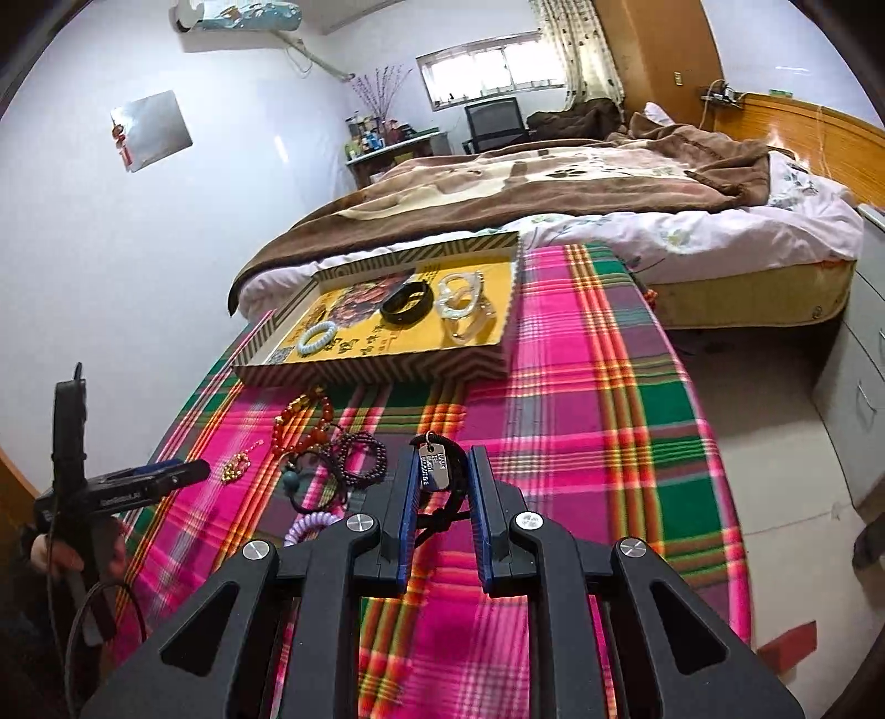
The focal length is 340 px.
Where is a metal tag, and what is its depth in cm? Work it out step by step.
Pixel: (431, 455)
Endpoints: (431, 444), (436, 491)
Span in the image = √((436 - 431)² + (491 - 444)²) = 47 px
Real span ≈ 1.7 cm
Distance = focal length × real span / span in the image = 340 × 1.7 / 47 = 12.3 cm
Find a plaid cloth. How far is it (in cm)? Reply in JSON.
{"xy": [594, 423], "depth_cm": 20.4}
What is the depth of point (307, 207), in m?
1.93
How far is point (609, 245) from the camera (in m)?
0.54
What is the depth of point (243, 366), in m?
0.34
